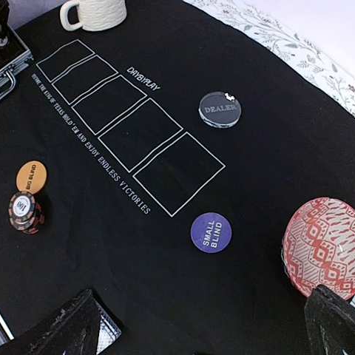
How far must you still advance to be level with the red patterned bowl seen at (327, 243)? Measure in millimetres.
Around 154 millimetres forward.

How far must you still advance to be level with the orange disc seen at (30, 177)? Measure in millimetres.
Around 195 millimetres forward.

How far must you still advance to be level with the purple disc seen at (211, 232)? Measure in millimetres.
Around 166 millimetres forward.

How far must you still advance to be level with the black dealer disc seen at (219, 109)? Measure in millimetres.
Around 294 millimetres forward.

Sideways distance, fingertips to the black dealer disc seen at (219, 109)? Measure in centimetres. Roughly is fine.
Roughly 3 centimetres right for the black dealer disc seen at (219, 109).

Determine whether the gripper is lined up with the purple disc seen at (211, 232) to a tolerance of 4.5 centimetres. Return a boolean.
false

